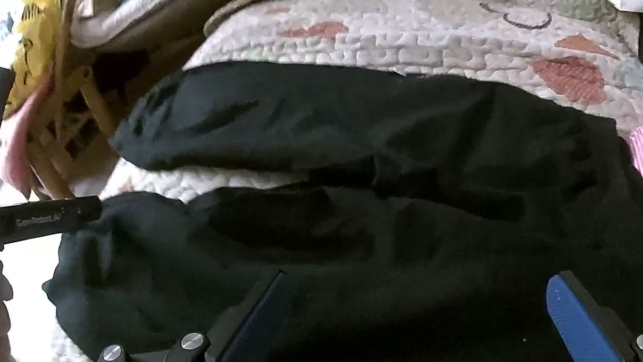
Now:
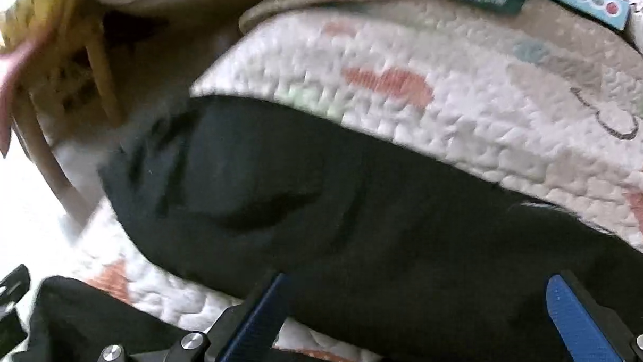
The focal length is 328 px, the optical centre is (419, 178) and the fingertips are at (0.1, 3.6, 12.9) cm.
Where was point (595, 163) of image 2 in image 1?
[487, 42]
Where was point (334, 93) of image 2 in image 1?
[271, 47]
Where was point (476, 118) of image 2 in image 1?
[375, 33]
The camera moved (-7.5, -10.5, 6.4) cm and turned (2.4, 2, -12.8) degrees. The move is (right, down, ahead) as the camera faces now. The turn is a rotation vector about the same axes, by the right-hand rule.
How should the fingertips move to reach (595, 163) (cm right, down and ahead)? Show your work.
Match in image 1: (487, 42)
Lens distortion: too large to triangulate
Depth: about 28.6 cm
Right of the camera: about 17.3 cm
Down from the camera: about -1.5 cm
From the fingertips = (right, down, depth) - fingertips = (17.3, -1.5, 28.6) - (0.1, 3.6, 12.9) = (17.2, -5.1, 15.7) cm
Between the fingers? no
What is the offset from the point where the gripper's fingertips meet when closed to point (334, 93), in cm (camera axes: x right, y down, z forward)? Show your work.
Match in image 1: (271, 47)
Lens distortion: too large to triangulate
Depth: about 28.4 cm
Right of the camera: about -7.7 cm
Down from the camera: about -7.7 cm
From the fingertips = (right, down, depth) - fingertips = (-7.7, -7.7, 28.4) - (0.1, 3.6, 12.9) = (-7.8, -11.3, 15.5) cm
Between the fingers? no
